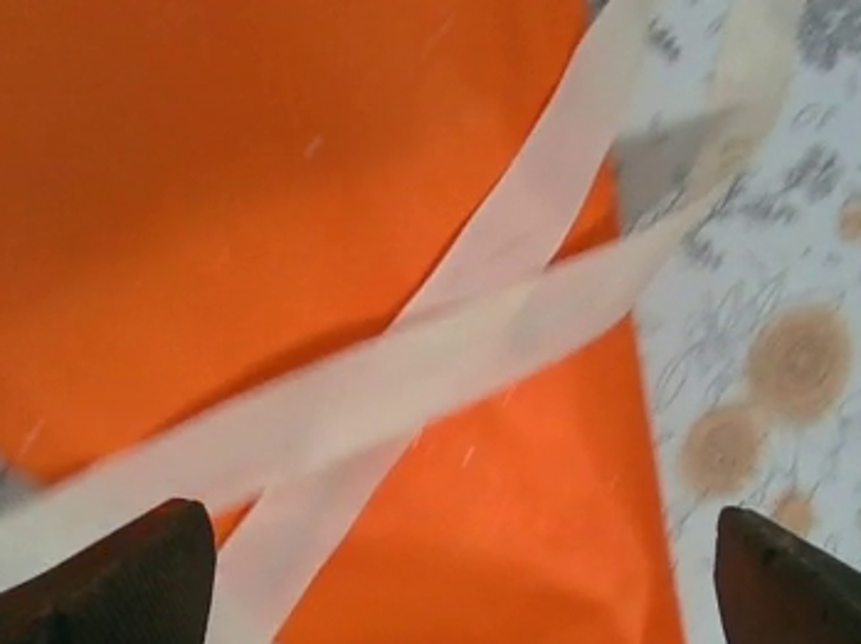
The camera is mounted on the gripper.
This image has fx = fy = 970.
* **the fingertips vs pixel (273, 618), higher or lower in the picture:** higher
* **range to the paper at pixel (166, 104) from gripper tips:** 14.1cm
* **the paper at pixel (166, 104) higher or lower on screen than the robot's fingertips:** higher
